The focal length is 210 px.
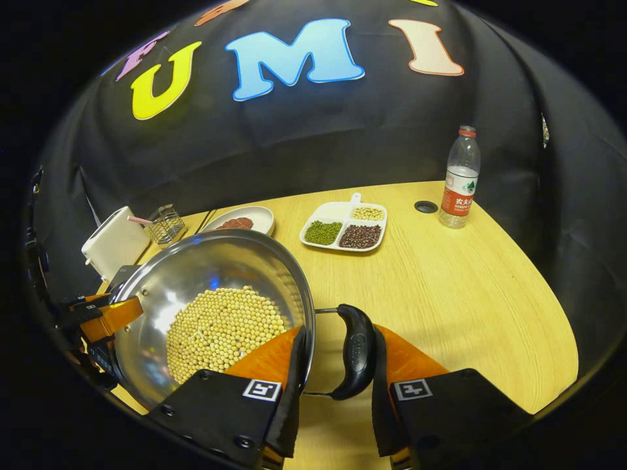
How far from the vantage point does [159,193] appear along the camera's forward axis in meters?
0.632

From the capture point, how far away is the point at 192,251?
10.05 inches

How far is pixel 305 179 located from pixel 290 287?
46.9cm

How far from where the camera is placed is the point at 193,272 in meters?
0.259

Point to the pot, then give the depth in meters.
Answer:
(204, 268), 0.261 meters

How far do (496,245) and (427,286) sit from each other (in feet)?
0.622

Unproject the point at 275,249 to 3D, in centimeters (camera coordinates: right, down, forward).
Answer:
(-3.6, 1.6, 19.9)

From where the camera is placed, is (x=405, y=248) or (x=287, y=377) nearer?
(x=287, y=377)

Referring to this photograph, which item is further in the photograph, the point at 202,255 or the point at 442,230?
the point at 442,230

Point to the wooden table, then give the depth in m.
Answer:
(471,313), 0.204 m

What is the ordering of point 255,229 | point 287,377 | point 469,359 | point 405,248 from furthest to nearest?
point 255,229 → point 405,248 → point 469,359 → point 287,377

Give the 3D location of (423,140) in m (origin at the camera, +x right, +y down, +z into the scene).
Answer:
(0.299, -0.305, 0.474)

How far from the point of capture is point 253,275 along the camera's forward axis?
24.3cm

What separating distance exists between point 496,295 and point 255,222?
522mm

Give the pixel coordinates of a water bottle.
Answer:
[458, 179]

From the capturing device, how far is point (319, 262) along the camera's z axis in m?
0.361

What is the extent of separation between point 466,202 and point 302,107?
0.467 metres

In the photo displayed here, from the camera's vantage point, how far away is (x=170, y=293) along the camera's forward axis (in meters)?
0.241

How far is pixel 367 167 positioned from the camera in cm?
55.0

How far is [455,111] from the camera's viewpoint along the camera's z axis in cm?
39.3
